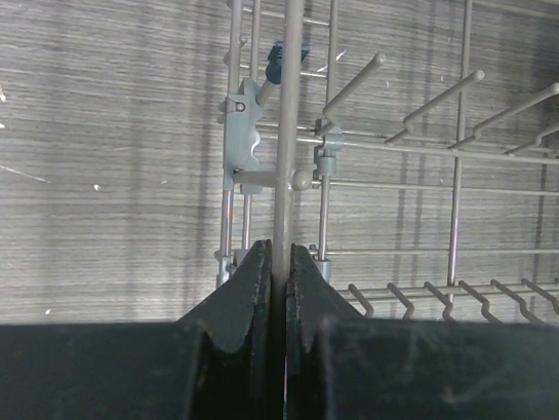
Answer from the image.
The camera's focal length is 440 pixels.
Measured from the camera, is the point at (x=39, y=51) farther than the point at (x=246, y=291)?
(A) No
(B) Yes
B

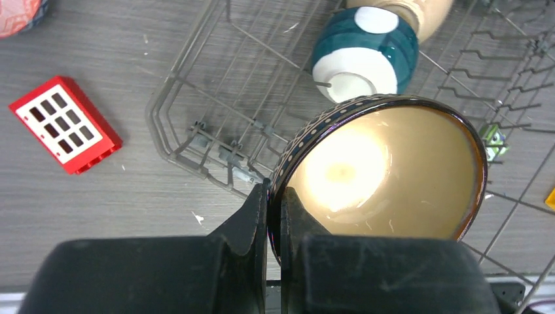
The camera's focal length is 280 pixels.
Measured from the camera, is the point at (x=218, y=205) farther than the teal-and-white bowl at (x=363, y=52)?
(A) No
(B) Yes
B

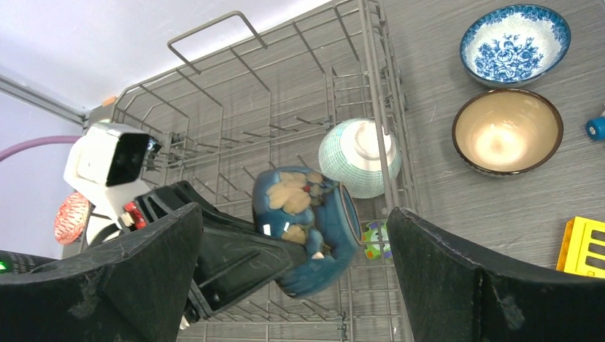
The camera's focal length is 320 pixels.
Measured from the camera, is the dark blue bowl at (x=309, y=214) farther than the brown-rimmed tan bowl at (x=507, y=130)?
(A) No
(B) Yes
A

